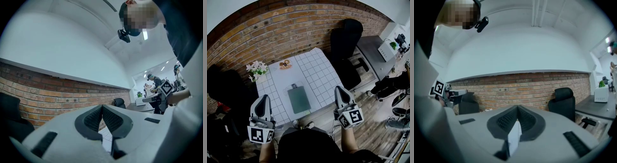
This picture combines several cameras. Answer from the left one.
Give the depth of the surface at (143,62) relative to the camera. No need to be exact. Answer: approx. 196 cm
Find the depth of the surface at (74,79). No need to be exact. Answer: approx. 49 cm
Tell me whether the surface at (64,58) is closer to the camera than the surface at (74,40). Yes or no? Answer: yes
